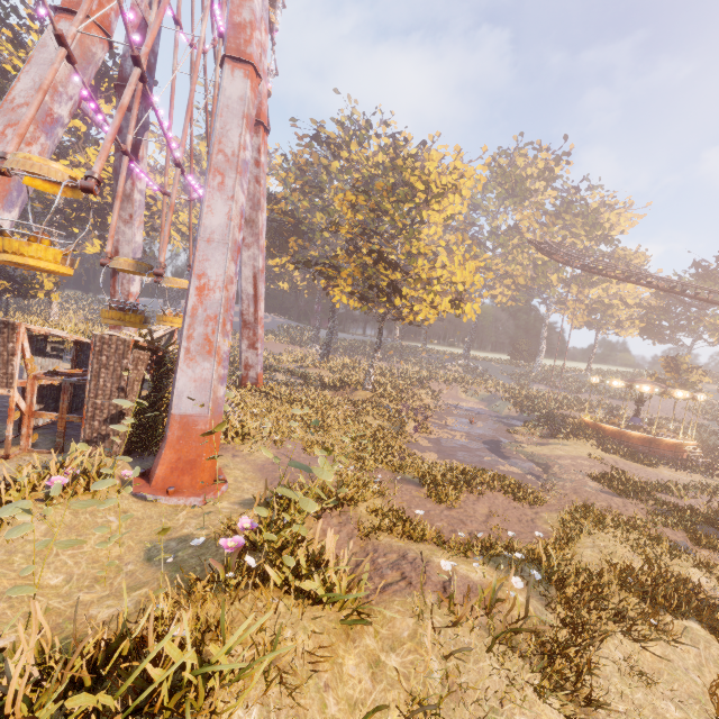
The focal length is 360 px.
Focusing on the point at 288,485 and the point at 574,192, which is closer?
the point at 288,485

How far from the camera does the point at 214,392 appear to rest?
36.8 feet

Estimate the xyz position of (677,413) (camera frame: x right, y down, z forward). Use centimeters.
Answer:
(3918, 670, 4422)

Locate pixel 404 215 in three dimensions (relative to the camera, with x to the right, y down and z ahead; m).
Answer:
(3.22, -10.20, 25.41)

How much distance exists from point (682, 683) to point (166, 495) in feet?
38.3

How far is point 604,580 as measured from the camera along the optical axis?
8.21 metres

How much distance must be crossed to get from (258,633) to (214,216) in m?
12.2

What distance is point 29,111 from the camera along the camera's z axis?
31.5 ft

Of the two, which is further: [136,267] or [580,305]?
[580,305]

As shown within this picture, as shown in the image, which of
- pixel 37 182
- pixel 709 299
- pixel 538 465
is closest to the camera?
pixel 37 182

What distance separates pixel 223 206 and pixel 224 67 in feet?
20.6

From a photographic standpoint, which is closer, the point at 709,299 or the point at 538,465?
the point at 538,465

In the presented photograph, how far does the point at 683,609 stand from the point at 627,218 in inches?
2672

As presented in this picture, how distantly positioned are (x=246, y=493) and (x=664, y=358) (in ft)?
161

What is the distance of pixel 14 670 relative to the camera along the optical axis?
12.9 ft

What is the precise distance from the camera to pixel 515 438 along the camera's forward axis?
2702 centimetres

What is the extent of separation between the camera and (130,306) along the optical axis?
14.0 metres

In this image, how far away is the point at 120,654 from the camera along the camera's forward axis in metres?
4.86

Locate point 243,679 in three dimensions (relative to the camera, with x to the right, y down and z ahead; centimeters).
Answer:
(-142, 389, 438)

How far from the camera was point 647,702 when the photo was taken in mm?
6086

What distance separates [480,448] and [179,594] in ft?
64.4

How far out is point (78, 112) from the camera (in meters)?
36.3

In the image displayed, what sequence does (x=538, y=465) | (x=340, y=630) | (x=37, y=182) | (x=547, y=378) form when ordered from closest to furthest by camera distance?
(x=340, y=630)
(x=37, y=182)
(x=538, y=465)
(x=547, y=378)
